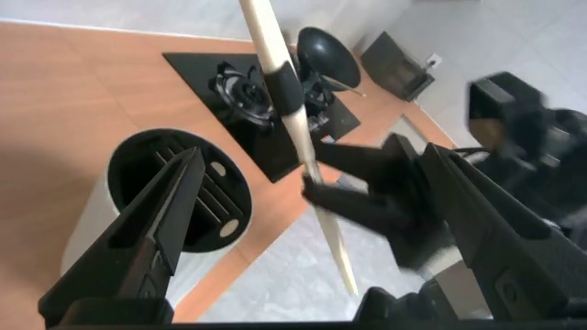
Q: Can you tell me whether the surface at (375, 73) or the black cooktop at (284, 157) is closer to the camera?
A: The black cooktop at (284, 157).
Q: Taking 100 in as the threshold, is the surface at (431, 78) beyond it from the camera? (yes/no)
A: No.
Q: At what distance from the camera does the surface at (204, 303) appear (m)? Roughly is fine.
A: 0.43 m.
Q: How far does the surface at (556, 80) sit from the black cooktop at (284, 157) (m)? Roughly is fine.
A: 1.85 m.
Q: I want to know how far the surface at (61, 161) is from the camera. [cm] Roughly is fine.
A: 42 cm.
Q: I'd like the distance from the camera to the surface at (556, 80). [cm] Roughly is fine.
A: 170 cm.
